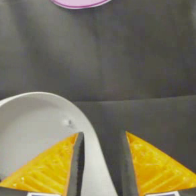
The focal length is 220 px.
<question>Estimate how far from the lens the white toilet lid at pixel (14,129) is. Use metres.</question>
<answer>0.329 metres</answer>
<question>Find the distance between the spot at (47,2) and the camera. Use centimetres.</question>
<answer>58.7 centimetres</answer>
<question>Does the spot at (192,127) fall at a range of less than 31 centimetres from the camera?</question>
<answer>No</answer>
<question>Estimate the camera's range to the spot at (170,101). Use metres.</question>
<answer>0.599 metres</answer>
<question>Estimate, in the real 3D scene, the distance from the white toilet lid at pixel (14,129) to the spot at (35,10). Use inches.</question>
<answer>17.7 inches</answer>
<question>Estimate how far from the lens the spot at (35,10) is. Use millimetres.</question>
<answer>597 millimetres</answer>
